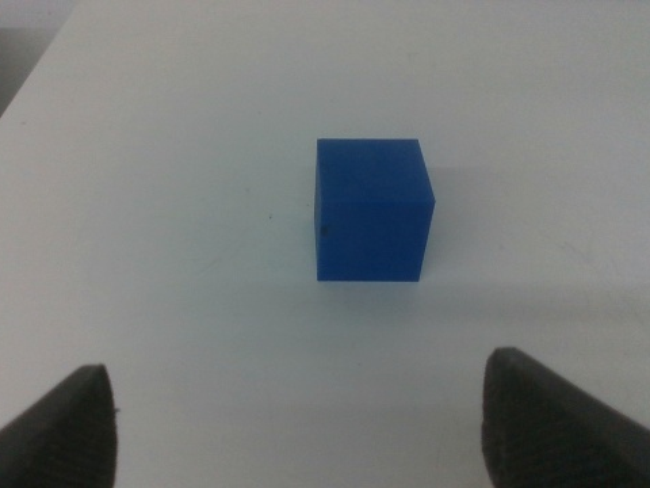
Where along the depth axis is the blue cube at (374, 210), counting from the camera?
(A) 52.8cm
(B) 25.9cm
(B) 25.9cm

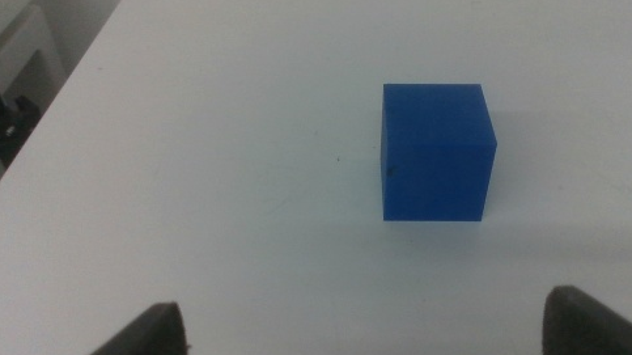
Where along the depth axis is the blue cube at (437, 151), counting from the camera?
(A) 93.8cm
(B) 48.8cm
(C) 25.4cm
(C) 25.4cm

